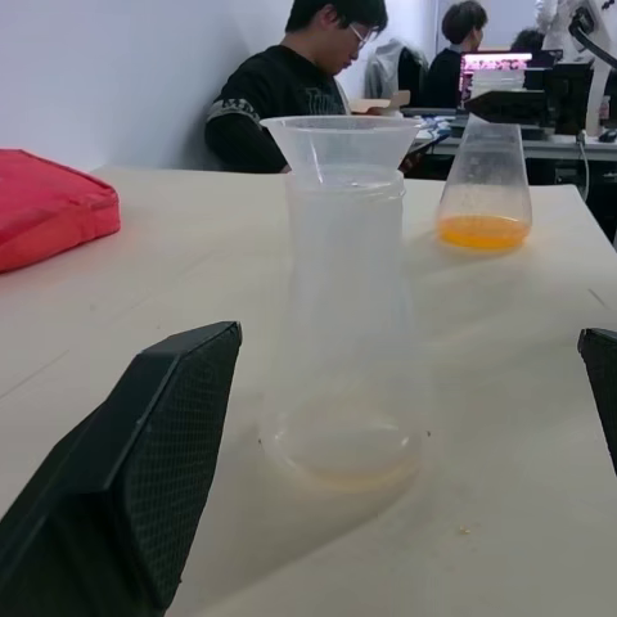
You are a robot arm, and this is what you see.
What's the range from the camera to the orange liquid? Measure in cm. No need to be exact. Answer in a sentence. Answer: The distance from the camera to the orange liquid is 49 cm.
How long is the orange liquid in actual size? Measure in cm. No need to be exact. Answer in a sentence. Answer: The true length of the orange liquid, not its pixel size, is 9 cm.
